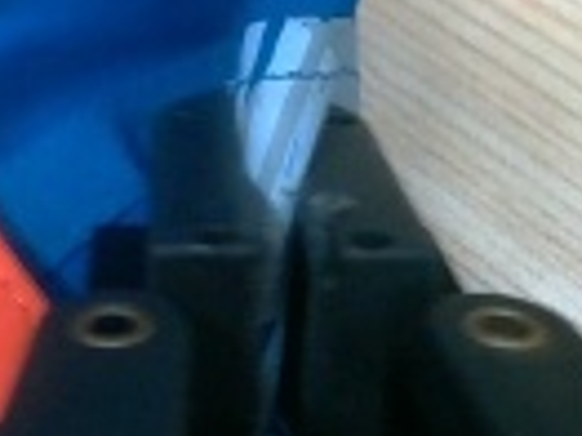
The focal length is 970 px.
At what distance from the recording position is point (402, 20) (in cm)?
12.9

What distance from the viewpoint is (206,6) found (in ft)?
0.359

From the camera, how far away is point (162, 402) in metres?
0.062

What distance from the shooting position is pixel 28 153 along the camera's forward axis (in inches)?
3.83

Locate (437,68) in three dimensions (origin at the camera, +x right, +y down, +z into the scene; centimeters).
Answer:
(1.8, -1.9, 12.8)

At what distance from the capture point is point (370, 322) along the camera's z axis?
0.079m

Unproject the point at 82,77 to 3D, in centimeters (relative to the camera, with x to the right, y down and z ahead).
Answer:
(-2.3, -1.5, 10.2)

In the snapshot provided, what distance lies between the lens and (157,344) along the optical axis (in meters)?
0.068

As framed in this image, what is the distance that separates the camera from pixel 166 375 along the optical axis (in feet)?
0.211

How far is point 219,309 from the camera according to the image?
0.077 meters

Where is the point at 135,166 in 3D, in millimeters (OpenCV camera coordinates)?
(-16, -5, 99)

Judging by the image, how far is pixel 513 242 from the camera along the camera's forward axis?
0.122 metres
